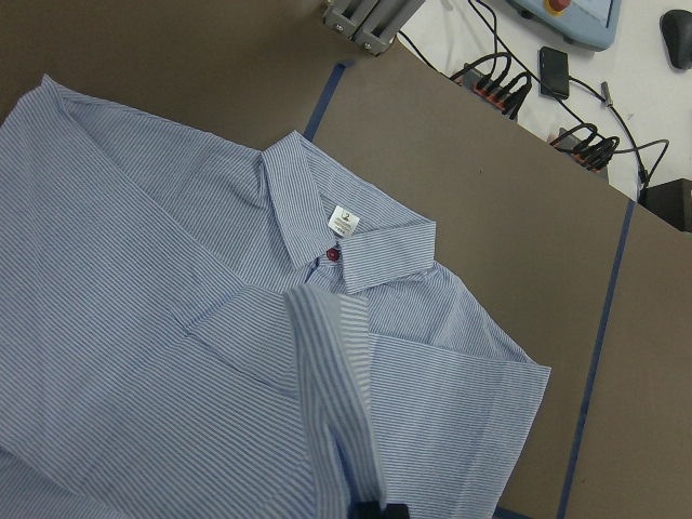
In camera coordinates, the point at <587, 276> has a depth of 0.584 m.
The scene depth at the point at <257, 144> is 0.449 m.
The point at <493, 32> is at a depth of 0.699 m.
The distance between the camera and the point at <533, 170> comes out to 0.572 m.
